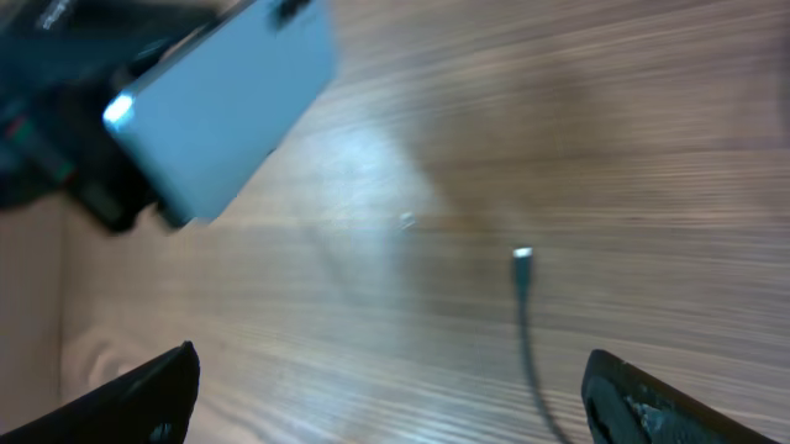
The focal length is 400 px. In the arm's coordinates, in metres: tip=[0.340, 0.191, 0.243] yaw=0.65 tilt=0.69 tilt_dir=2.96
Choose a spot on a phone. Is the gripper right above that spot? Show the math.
Phone: at (201, 117)
Going straight down, the gripper lands at: (548, 283)
Gap right in the picture ≈ -0.109 m
Gap up in the picture ≈ 0.084 m
Picture right, in the arm's axes = (cos(yaw), sin(yaw)) = (cos(0.65), sin(0.65)) = (0.796, 0.605)
Picture up, in the arm's axes = (-sin(yaw), cos(yaw)) = (-0.605, 0.796)
Move = gap right · picture right + gap up · picture up = -0.109 · (0.796, 0.605) + 0.084 · (-0.605, 0.796) = (-0.138, 0.001) m
Goal = tip + move = (0.340, 0.191) + (-0.138, 0.001) = (0.202, 0.192) m
Length of the move = √((-0.138)² + 0.001²) = 0.138 m
Lined up (within 0.02 m)? 0.138 ≥ 0.02, so no
